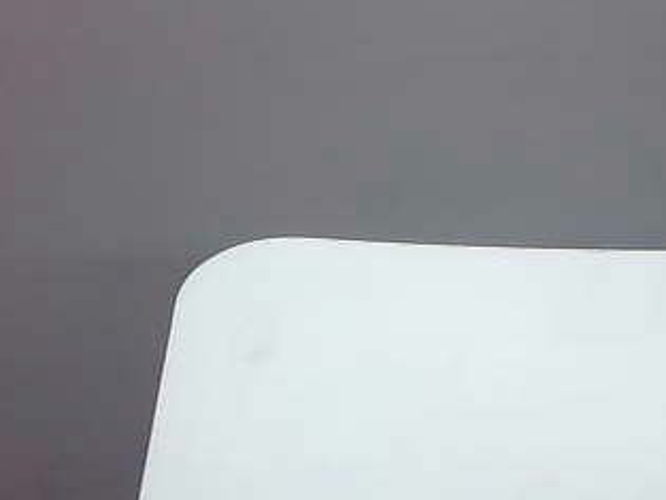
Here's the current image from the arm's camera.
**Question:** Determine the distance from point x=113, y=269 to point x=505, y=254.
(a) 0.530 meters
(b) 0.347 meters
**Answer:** a

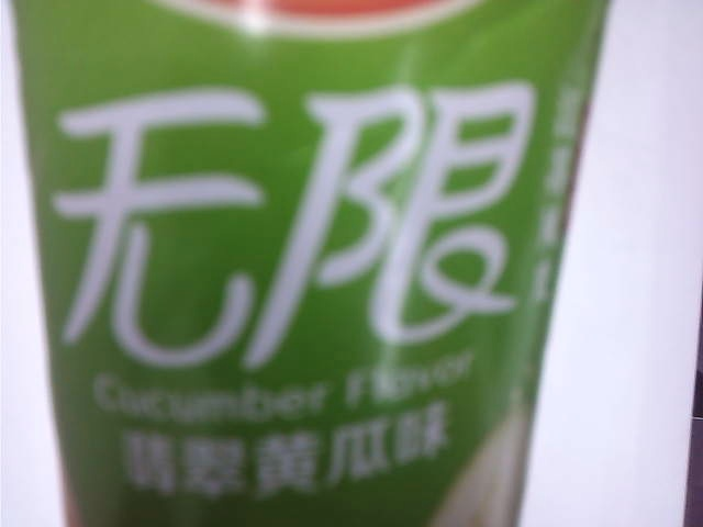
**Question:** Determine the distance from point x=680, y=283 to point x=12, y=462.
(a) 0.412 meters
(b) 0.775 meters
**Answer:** a

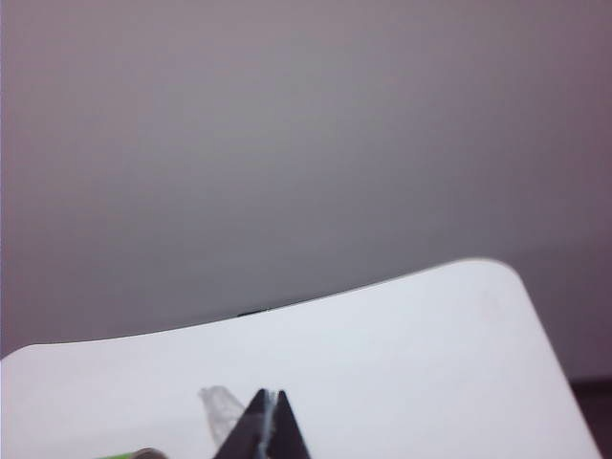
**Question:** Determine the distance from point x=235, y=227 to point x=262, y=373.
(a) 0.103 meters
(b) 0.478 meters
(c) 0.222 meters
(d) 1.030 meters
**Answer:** b

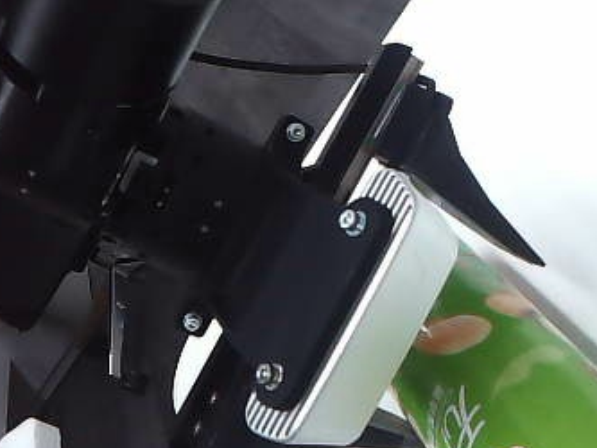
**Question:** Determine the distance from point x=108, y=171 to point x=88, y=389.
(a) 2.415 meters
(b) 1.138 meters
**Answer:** a

